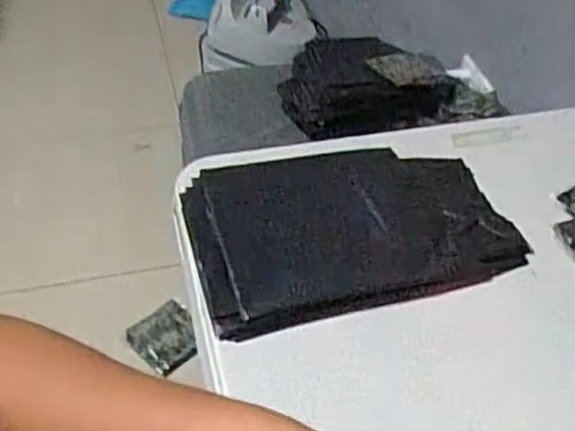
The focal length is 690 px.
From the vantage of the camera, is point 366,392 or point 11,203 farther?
point 11,203

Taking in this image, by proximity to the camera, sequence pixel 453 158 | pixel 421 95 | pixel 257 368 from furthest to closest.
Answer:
1. pixel 421 95
2. pixel 453 158
3. pixel 257 368

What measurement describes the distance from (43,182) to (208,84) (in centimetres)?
81.7

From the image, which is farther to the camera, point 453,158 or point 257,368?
point 453,158

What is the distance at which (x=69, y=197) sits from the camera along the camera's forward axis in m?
1.969

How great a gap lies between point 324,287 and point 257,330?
0.064 meters

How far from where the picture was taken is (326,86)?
1239 millimetres

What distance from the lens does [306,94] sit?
1.265 metres

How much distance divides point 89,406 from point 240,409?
8.5 centimetres

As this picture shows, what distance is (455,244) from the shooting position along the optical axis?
545mm

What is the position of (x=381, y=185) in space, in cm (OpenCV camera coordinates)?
(8.0, -2.5, 58.7)

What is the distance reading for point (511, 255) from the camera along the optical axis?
54.4 cm

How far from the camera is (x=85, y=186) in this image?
1.976 m

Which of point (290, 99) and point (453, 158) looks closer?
point (453, 158)

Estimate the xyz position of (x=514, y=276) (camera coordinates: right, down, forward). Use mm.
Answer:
(176, 47, 534)

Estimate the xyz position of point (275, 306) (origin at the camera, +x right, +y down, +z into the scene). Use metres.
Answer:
(-0.008, 0.065, 0.495)

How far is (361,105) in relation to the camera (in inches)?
49.05

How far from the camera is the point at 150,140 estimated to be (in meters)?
1.886

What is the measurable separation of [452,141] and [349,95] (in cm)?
61.2

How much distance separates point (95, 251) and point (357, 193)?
1471mm

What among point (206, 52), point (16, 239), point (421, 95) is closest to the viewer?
point (421, 95)

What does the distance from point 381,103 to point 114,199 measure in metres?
0.983

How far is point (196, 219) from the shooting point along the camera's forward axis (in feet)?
1.787
